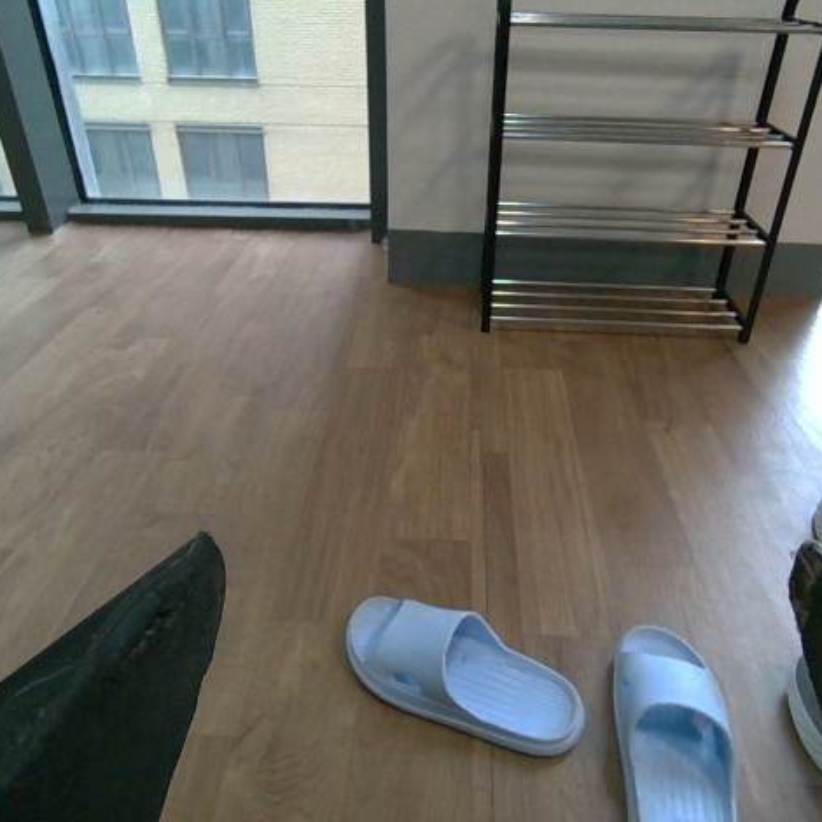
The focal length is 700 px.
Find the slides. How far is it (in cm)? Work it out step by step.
Location: (464, 675)
Opposite edges: (346, 627), (583, 714)
Size in the image = √((583 - 346)² + (714 - 627)²) = 252 px
Physical size ≈ 23.5 cm
Distance from the camera = focal length · physical size / size in the image = 700 · 23.5 / 252 = 65.3 cm
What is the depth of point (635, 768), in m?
0.569
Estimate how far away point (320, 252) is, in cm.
163.3
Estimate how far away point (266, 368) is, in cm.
116.1
